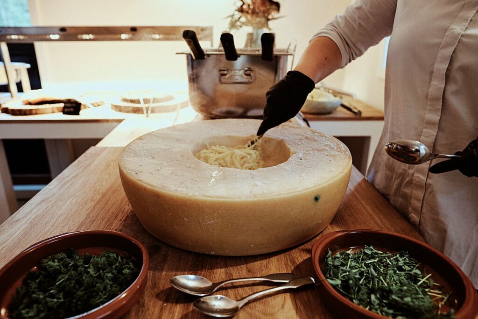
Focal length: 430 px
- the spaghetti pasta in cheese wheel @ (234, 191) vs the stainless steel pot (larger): spaghetti pasta in cheese wheel
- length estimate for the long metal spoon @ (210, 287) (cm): 19.7
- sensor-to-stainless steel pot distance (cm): 133.1
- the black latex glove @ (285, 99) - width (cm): 8.5
